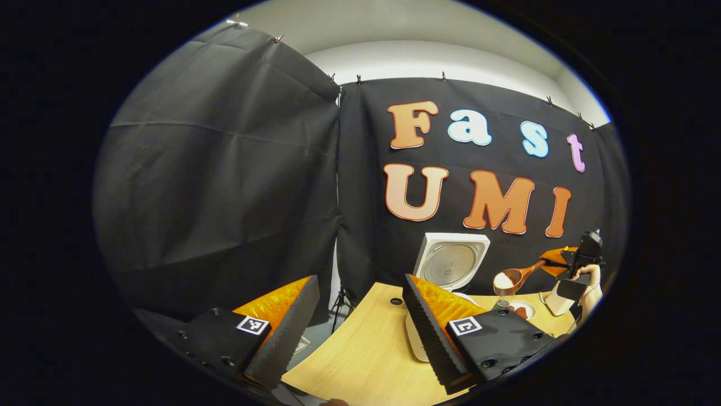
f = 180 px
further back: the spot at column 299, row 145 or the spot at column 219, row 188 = the spot at column 299, row 145
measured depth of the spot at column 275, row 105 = 53.9 cm
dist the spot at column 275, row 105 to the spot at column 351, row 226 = 82.1 cm
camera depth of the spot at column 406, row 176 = 87.2 cm
